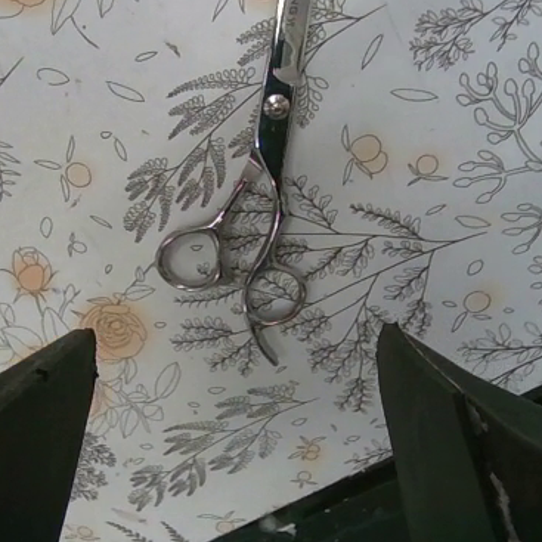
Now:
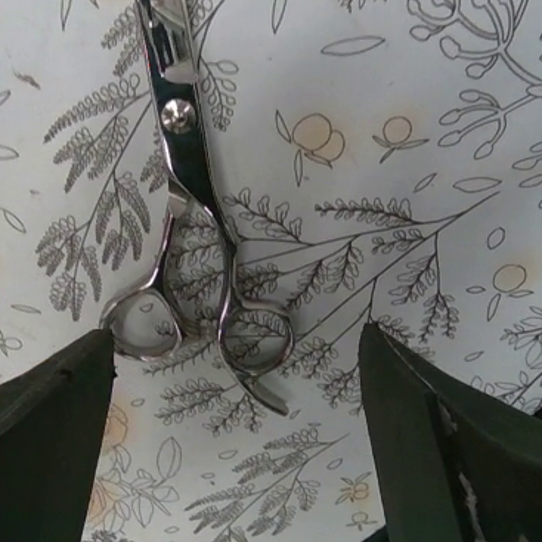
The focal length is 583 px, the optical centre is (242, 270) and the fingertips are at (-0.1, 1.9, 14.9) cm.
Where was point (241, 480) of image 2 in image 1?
[219, 416]
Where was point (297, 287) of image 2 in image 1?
[317, 263]
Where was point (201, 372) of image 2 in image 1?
[220, 313]
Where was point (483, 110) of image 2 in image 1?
[492, 168]
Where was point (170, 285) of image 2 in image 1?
[221, 234]
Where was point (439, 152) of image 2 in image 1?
[452, 190]
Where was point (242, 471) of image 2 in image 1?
[223, 408]
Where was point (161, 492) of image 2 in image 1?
[150, 409]
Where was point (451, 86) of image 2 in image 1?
[474, 144]
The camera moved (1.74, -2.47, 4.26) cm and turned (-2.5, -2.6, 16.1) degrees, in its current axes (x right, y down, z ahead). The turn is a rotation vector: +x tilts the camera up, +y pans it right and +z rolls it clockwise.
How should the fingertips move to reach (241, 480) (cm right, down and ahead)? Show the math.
Same point in image 1: (219, 416)
Lens distortion: small
Without the rotation = (219, 416) rotated by (2.5, 2.6, -16.1) degrees = (283, 387)
Disparity in y = 387 − 480 = -93 px
Pixels from centre = 387 − 270 = 117 px
Depth = (focal length × move down − pixels from centre × move ahead) / disparity = (583 × (-2.47) − 117 × 4.26) / (-93) = (-1440.01 − 498.42) / (-93) = -1938.43 / (-93) = 20.8 cm
Right of the camera = (x − centre x) × depth / focal length = (241 − 242) × 20.8 / 583 = 0.0 cm
Down from the camera = (y − centre y) × depth / focal length = (480 − 270) × 20.8 / 583 = 7.5 cm
Offset = (right, down, depth) − fingertips = (0.0, 7.5, 20.8) − (-0.1, 1.9, 14.9) = (0.1, 5.6, 5.9) cm
Is that point where the fingertips would close? no
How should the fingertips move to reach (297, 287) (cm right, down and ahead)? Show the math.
Same point in image 1: (317, 263)
Lens distortion: small
Without the rotation = (317, 263) rotated by (2.5, 2.6, -16.1) degrees = (335, 213)
Disparity in y = 213 − 287 = -74 px
Pixels from centre = 213 − 270 = -57 px
Depth = (focal length × move down − pixels from centre × move ahead) / disparity = (583 × (-2.47) − (-57) × 4.26) / (-74) = (-1440.01 − (-242.82)) / (-74) = -1197.19 / (-74) = 16.2 cm
Right of the camera = (x − centre x) × depth / focal length = (297 − 242) × 16.2 / 583 = 1.5 cm
Down from the camera = (y − centre y) × depth / focal length = (287 − 270) × 16.2 / 583 = 0.5 cm
Offset = (right, down, depth) − fingertips = (1.5, 0.5, 16.2) − (-0.1, 1.9, 14.9) = (1.6, -1.4, 1.3) cm
Is that point where the fingertips would close? no
